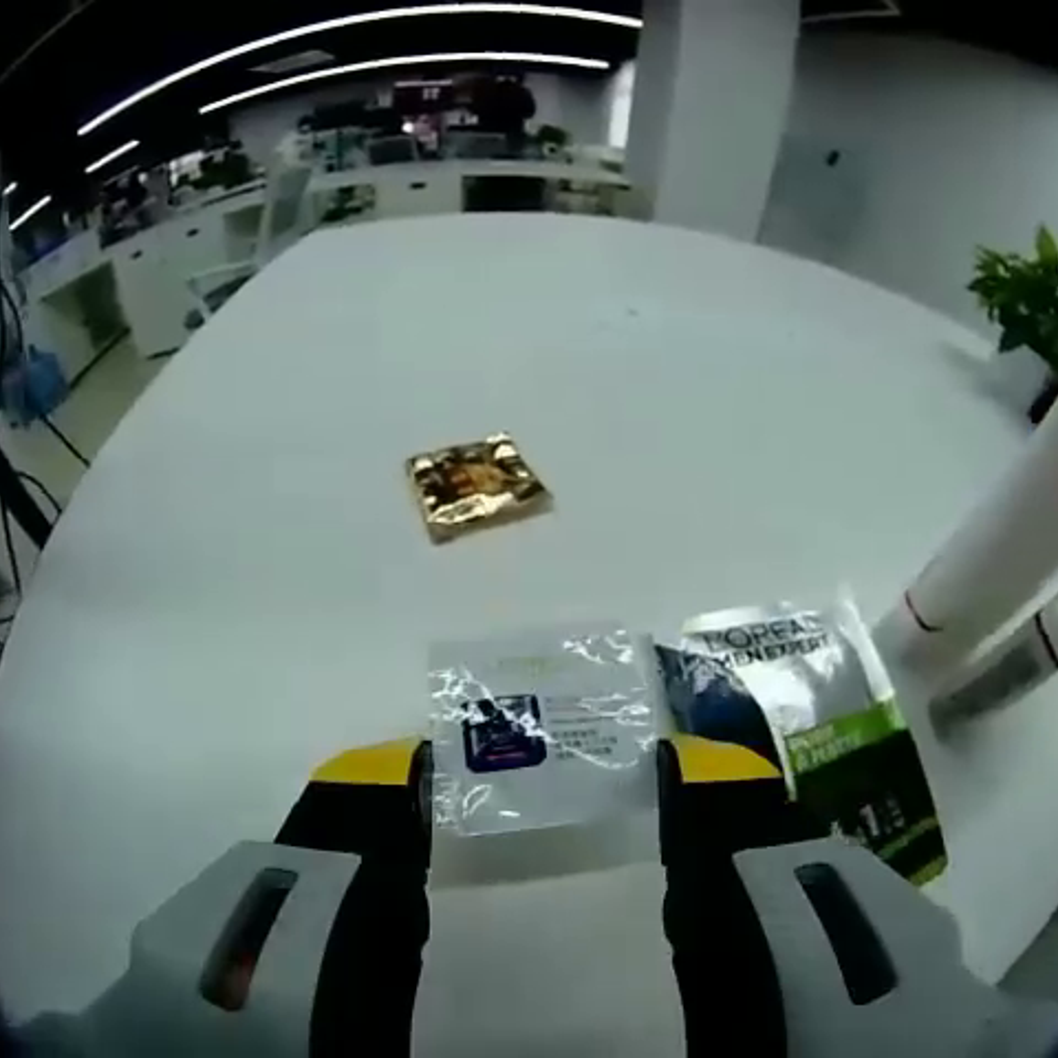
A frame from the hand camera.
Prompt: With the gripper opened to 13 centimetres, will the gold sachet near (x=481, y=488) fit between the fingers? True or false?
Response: true

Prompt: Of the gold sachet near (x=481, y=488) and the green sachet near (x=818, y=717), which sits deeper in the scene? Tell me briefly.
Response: The gold sachet, by depth.

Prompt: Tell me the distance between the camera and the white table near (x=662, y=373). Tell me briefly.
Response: 33.4 centimetres or so.

